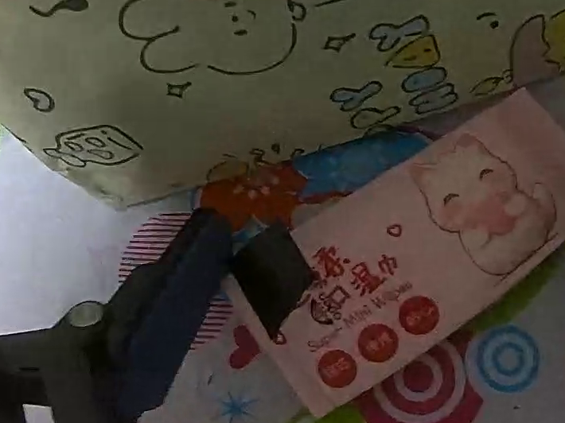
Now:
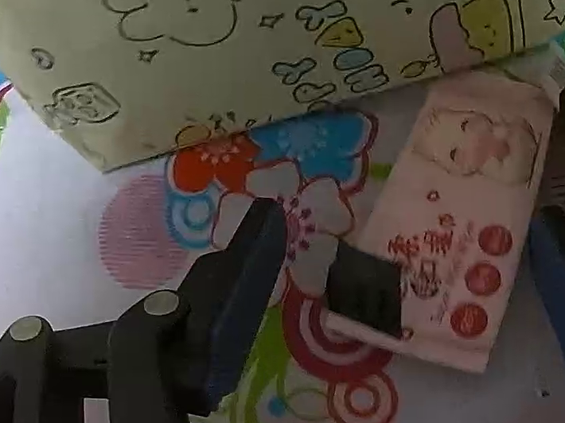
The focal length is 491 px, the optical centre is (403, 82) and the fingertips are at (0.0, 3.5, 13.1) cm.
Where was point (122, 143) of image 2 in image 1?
[143, 183]
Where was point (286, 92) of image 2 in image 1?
[343, 119]
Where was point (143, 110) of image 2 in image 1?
[170, 150]
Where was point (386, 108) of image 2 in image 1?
[447, 126]
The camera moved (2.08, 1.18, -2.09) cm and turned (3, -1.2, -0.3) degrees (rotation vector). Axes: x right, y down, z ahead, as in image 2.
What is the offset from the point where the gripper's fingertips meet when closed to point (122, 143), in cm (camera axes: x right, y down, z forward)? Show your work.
In image 1: (143, 183)
Lens distortion: noticeable, but triangulation still works here
Corrected for the turn = (143, 183) rotated by (-3, 1.2, 0.3) degrees = (152, 208)
Disparity in y = 208 - 143 = 65 px
Pixels from centre = 208 - 82 = 126 px
Depth = (focal length * move down - pixels from centre * move ahead) / disparity = (491 * 1.18 - 126 * (-2.09)) / 65 = (579.38 - (-263.34)) / 65 = 842.72 / 65 = 13.0 cm
Right of the camera ≈ -8.5 cm
Down from the camera ≈ 1.8 cm
Offset = (right, down, depth) - fingertips = (-8.5, 1.8, 13.0) - (0.0, 3.5, 13.1) = (-8.5, -1.7, -0.1) cm
Between the fingers? no
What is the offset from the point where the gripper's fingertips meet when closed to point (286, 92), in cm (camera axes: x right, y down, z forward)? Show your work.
In image 1: (343, 119)
Lens distortion: small
Corrected for the turn = (343, 119) rotated by (-3, 1.2, 0.3) degrees = (353, 145)
Disparity in x = 353 - 286 = 67 px
Pixels from centre = 353 - 403 = -50 px
Depth = (focal length * move right - pixels from centre * move ahead) / disparity = (491 * 2.08 - (-50) * (-2.09)) / 67 = (1021.28 - 104.5) / 67 = 916.78 / 67 = 13.7 cm
Right of the camera = (x - centre x) * depth / focal length = (286 - 403) * 13.7 / 491 = -3.3 cm
Down from the camera = (y - centre y) * depth / focal length = (92 - 82) * 13.7 / 491 = 0.3 cm
Offset = (right, down, depth) - fingertips = (-3.3, 0.3, 13.7) - (0.0, 3.5, 13.1) = (-3.3, -3.2, 0.6) cm
Between the fingers? no
